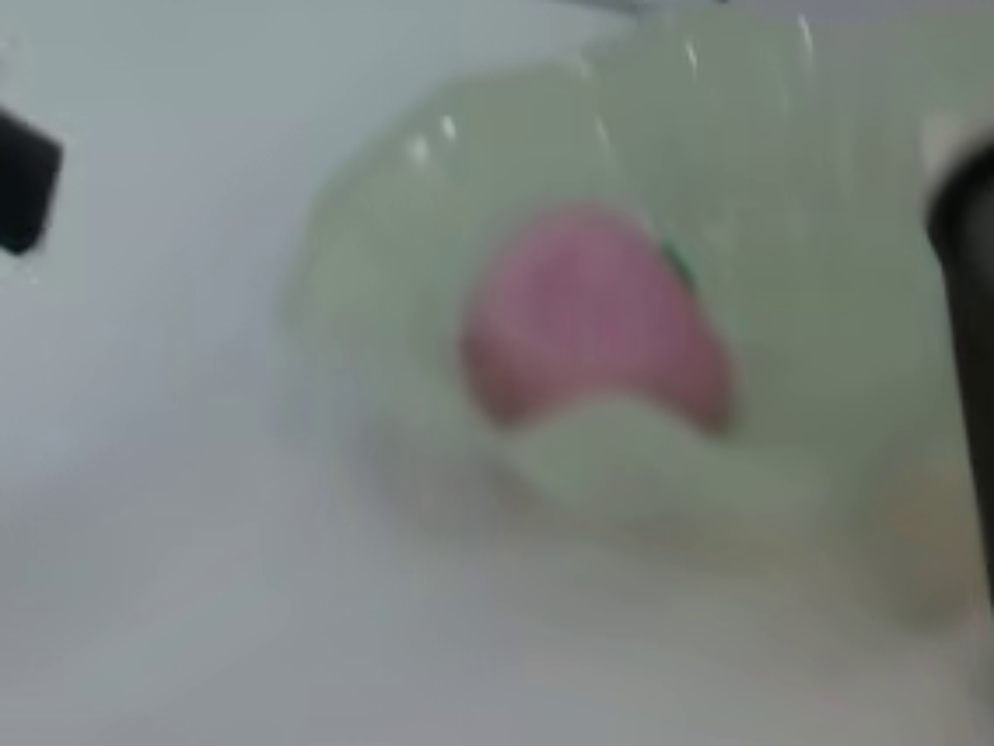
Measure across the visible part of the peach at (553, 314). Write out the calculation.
Real size ≈ 5.5 cm
Edges: (467, 313), (705, 318)
Size in pixels = √((705 - 467)² + (318 - 313)²) = 238 px
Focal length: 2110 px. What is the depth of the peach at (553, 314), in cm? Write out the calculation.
Distance from the camera = focal length × real size / size in pixels = 2110 × 5.5 / 238 = 48.8 cm
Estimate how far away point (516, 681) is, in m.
0.435
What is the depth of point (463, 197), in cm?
55.0
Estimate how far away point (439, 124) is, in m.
0.561
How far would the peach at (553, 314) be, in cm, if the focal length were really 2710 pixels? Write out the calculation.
Distance from the camera = focal length × real size / size in pixels = 2710 × 5.5 / 238 = 62.6 cm
